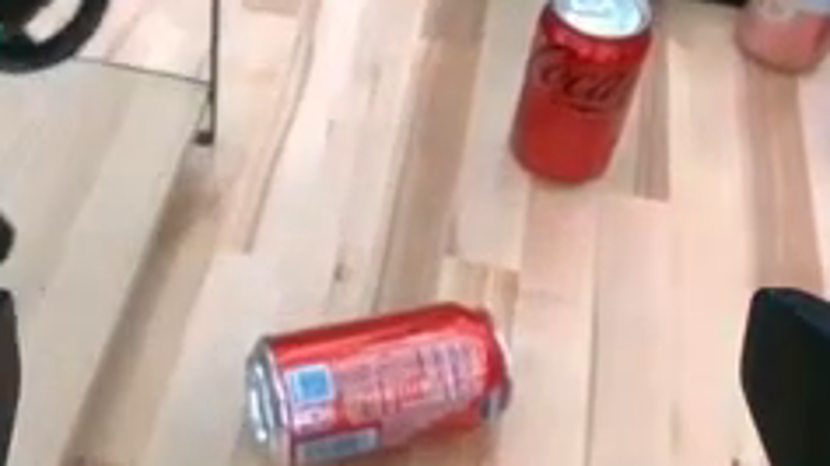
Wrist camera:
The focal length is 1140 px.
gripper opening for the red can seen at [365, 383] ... 5.9cm
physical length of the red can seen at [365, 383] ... 12.7cm
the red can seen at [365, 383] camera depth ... 52.9cm
